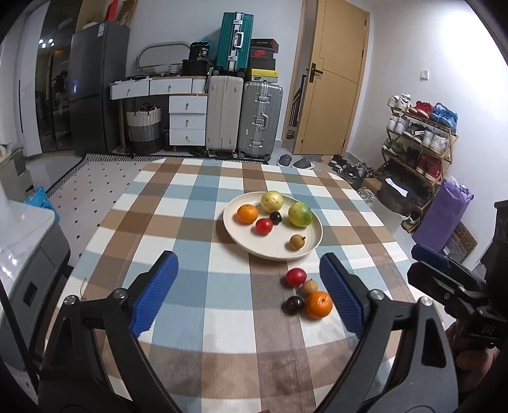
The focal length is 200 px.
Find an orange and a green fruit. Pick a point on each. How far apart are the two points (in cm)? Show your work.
Orange: pixel (319, 305), depth ~ 22.7 cm
Green fruit: pixel (299, 214), depth ~ 38.3 cm
Offset across the image ~ 11.4 cm
Depth offset = 38.3 - 22.7 = 15.6 cm
Straight-line distance = sqrt(offset across the image**2 + depth offset**2) = sqrt(11.4**2 + 15.6**2) = 19.3 cm
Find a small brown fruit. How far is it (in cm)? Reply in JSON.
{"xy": [309, 287], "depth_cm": 26.2}
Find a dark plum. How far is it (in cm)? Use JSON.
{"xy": [293, 305], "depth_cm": 23.8}
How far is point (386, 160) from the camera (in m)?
1.603
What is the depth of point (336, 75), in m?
1.773
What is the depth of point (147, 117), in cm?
152.1
